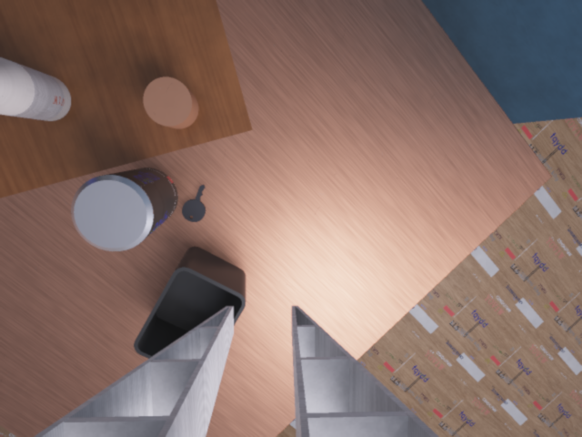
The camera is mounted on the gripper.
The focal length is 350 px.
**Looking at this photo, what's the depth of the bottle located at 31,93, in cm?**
About 31.6 centimeters.

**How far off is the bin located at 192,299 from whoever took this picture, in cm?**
It's about 44.3 centimeters away.

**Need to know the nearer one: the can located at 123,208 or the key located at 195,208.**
Going with the can.

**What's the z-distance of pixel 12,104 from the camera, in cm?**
The depth is 30.5 centimeters.

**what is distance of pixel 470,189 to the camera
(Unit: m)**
The camera is 0.463 meters from pixel 470,189.

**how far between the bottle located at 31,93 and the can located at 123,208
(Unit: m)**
Roughly 0.138 meters.

